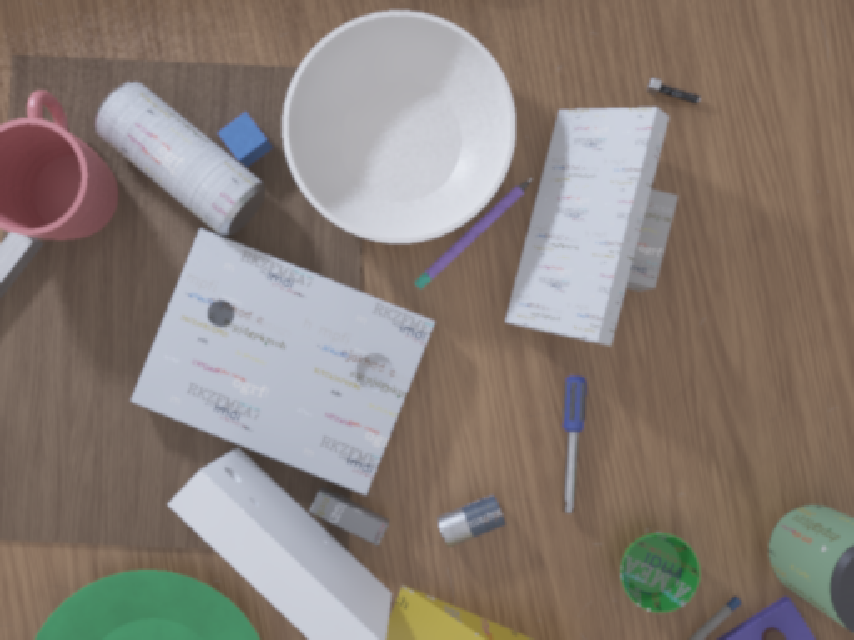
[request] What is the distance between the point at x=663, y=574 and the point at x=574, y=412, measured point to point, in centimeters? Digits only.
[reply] 15.2
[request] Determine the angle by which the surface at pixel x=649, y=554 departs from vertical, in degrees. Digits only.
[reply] 90
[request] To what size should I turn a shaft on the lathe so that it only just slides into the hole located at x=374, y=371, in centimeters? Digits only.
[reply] 3.0
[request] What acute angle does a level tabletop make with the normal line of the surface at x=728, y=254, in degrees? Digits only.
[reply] 90
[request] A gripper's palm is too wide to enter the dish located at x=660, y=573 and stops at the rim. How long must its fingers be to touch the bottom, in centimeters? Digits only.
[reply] 2.2
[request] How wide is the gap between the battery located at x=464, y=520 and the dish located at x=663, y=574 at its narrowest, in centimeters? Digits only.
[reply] 9.5
